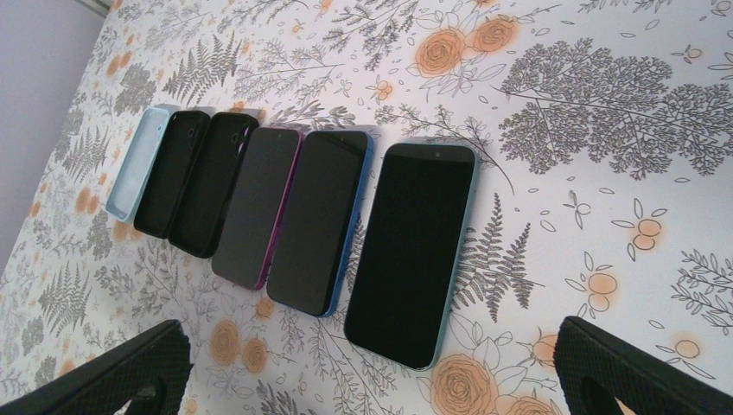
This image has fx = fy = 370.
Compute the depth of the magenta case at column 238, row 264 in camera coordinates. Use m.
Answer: Roughly 0.334 m
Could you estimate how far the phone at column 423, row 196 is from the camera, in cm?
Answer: Roughly 25.1 cm
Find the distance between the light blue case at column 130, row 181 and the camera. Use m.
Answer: Roughly 0.488 m
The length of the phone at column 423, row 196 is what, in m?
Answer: Roughly 0.144 m
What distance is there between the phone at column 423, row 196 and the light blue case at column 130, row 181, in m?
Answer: Roughly 0.425 m
